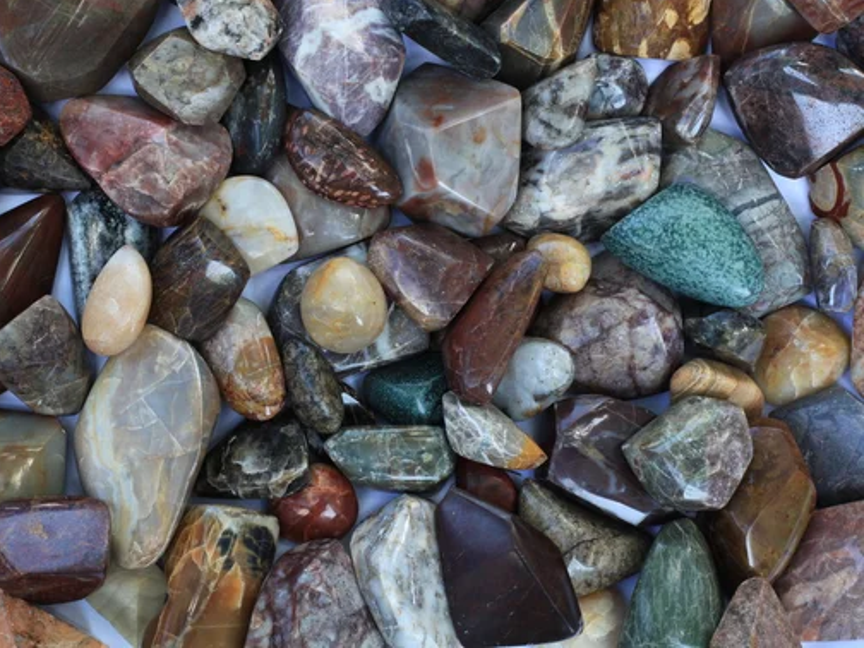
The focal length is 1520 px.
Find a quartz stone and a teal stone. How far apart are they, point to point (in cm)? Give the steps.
Quartz stone: at (146, 441), depth ≈ 28.1 cm
Teal stone: at (690, 247), depth ≈ 28.9 cm
Gap across the image ≈ 10.8 cm
Depth gap = 28.9 - 28.1 = 0.8 cm
Distance = √(gap across the image² + depth gap²) = √(10.8² + 0.8²) = 10.8 cm
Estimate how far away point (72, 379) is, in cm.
28.2
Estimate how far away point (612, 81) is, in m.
0.294
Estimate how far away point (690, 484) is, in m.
0.283
